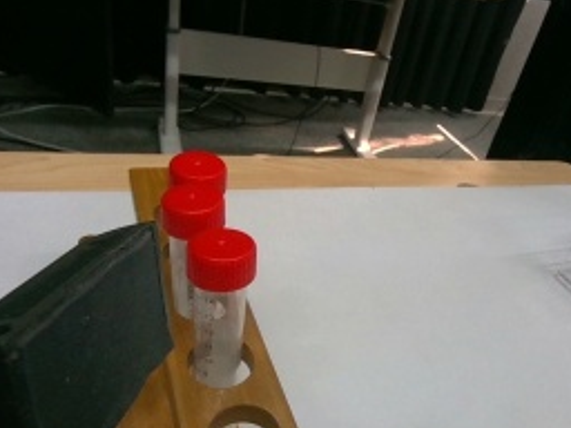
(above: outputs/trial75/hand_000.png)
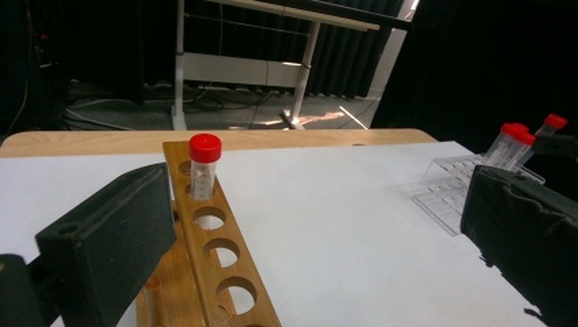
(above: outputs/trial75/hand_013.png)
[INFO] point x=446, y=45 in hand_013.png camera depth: 135 cm
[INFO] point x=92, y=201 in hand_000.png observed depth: 38 cm
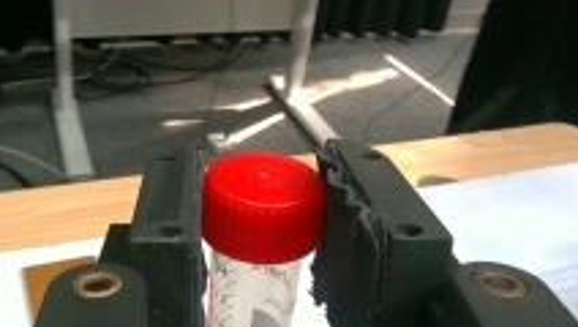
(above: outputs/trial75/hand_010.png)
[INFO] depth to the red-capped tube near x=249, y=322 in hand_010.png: 10 cm
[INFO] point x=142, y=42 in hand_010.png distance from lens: 226 cm
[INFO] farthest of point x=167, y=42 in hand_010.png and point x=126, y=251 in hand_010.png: point x=167, y=42 in hand_010.png
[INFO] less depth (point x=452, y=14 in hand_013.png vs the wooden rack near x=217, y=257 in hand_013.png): the wooden rack near x=217, y=257 in hand_013.png
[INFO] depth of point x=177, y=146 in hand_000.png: 173 cm
